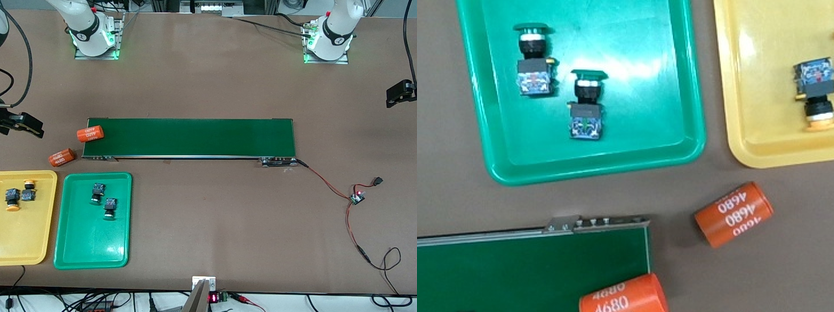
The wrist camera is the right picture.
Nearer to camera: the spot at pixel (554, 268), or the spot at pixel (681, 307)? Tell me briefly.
the spot at pixel (554, 268)
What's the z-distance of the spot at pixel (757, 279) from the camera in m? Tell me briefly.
Close to 0.535 metres.
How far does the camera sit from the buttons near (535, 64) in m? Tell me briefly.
I'd estimate 0.491 metres.
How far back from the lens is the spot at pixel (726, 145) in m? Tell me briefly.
I'd estimate 0.517 metres.
